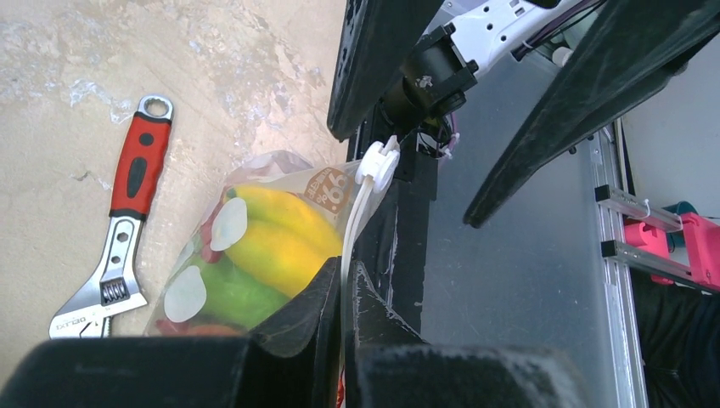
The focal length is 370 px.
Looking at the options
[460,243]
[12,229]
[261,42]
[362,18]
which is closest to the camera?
[362,18]

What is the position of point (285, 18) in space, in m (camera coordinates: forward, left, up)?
(0.492, 0.107, 0.252)

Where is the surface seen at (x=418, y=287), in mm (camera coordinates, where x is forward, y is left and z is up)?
(464, -68, -104)

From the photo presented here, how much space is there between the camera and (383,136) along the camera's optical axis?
50.2 cm

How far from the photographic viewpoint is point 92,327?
0.30 meters

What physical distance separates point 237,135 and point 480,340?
15.90 inches

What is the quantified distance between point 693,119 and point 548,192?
82.30 inches

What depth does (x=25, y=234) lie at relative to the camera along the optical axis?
304mm

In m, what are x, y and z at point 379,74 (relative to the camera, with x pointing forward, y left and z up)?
(0.115, -0.005, 0.041)

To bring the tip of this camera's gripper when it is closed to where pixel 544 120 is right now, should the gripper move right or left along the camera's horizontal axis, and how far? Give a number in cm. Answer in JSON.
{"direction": "right", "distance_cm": 5.0}

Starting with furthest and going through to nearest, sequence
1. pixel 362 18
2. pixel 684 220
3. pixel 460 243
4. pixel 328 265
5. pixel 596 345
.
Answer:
pixel 684 220
pixel 596 345
pixel 460 243
pixel 328 265
pixel 362 18

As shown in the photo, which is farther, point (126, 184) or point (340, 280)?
point (126, 184)

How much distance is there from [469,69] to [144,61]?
0.35 meters

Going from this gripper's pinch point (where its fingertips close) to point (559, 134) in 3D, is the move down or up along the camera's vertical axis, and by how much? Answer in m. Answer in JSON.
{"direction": "up", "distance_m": 0.042}

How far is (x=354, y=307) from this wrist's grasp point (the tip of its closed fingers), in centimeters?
5.6

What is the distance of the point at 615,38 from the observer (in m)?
0.08

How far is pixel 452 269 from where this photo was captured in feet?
1.63

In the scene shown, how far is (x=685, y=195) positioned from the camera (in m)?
1.95

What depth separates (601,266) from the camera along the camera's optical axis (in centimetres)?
66.2

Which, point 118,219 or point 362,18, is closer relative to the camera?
point 362,18

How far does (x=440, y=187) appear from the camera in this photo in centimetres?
52.8

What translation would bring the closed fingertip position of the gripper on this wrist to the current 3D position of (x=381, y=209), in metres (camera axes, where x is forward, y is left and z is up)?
(0.323, -0.029, 0.019)

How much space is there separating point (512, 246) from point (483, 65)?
0.30m

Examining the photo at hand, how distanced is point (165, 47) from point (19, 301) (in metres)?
0.28

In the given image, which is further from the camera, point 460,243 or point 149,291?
point 460,243

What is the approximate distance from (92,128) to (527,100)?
0.68 metres

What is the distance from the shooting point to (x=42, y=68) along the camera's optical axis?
0.34 metres
